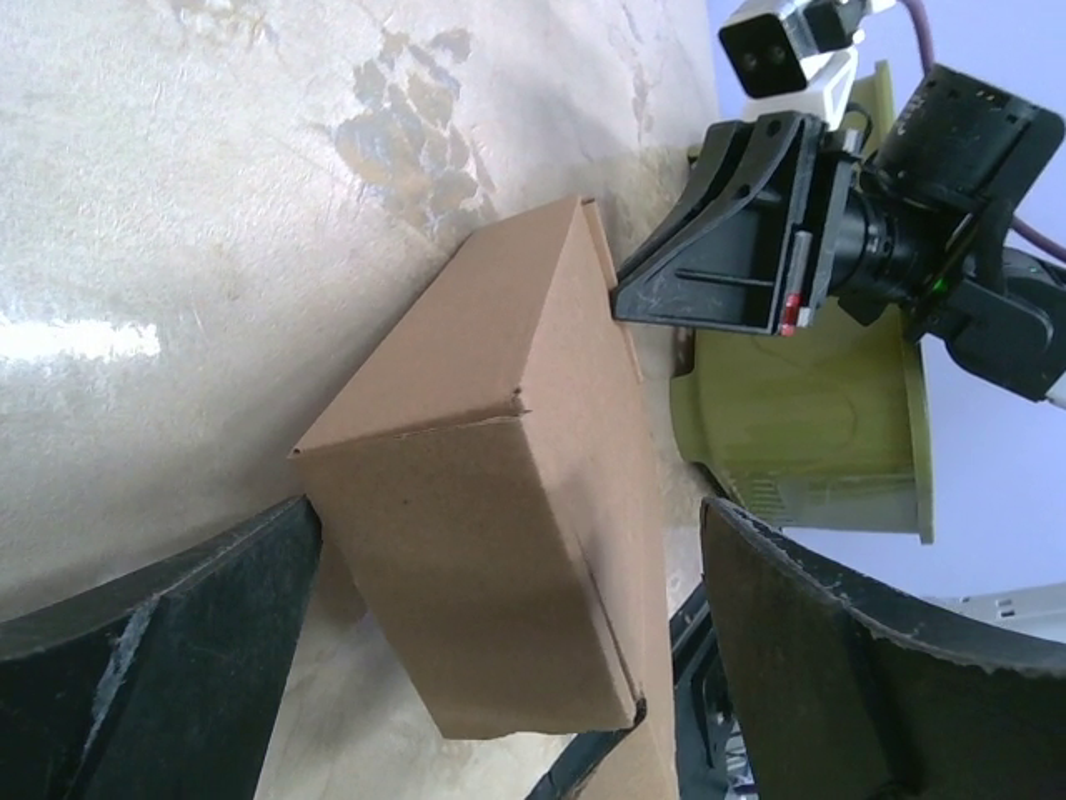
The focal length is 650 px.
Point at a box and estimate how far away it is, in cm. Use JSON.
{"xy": [478, 467], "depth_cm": 12.4}
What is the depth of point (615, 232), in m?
0.43
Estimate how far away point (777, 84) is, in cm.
31.2
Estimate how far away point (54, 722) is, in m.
0.07
